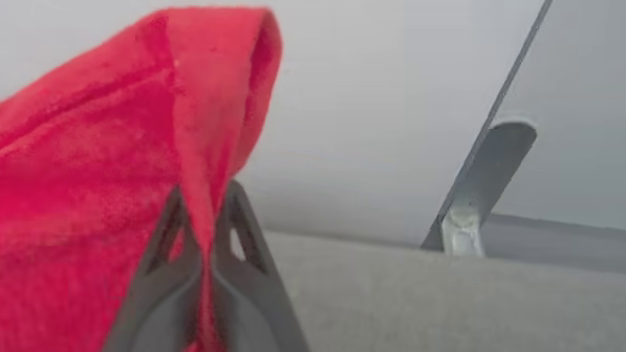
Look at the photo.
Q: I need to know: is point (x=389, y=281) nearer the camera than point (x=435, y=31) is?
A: Yes
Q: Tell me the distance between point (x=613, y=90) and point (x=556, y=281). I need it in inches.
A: Around 9.6 inches
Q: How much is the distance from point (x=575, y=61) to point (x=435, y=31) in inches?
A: Around 4.6 inches
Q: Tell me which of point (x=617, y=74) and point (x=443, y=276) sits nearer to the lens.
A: Point (x=443, y=276)
